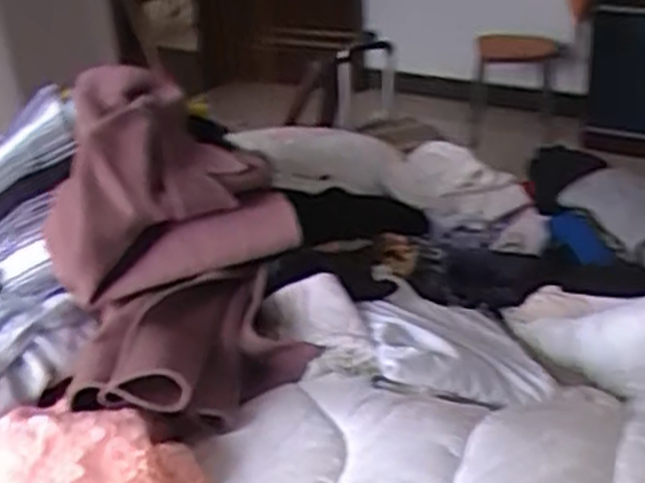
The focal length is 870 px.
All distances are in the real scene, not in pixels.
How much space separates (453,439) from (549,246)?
0.833 meters

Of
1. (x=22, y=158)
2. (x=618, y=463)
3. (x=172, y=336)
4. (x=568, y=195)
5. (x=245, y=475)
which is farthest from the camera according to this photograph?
(x=568, y=195)

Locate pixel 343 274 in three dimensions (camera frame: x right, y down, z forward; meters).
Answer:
(0.030, 0.046, 1.219)

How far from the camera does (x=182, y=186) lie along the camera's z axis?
1212 millimetres

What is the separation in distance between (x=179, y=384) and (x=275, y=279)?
1.095ft

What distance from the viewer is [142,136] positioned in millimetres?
1194

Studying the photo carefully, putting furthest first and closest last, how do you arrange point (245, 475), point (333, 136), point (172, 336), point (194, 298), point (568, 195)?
point (333, 136) → point (568, 195) → point (194, 298) → point (172, 336) → point (245, 475)

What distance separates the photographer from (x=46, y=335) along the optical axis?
1168mm

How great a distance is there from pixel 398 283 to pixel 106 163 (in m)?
0.454

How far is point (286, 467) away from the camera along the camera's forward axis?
0.928m

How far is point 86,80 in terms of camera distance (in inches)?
52.00

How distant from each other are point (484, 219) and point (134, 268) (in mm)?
836

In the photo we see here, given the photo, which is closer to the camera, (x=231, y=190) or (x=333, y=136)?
(x=231, y=190)

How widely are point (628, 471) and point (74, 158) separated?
817mm

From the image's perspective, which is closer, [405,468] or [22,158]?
[405,468]

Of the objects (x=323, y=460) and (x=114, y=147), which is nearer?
(x=323, y=460)

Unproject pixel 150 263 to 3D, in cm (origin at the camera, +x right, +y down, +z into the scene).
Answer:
(-23.2, 3.0, 117.0)

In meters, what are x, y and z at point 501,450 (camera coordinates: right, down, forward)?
(0.173, 0.202, 0.833)

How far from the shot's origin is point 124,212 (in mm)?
1181

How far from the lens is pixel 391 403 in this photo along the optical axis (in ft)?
3.288

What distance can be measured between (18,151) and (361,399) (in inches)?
27.74

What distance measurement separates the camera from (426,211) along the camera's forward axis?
70.62 inches

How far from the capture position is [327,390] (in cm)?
104.9
